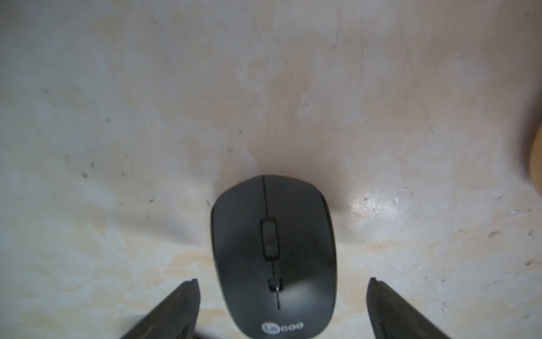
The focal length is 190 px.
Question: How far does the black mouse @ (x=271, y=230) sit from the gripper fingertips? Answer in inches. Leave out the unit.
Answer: 1.3

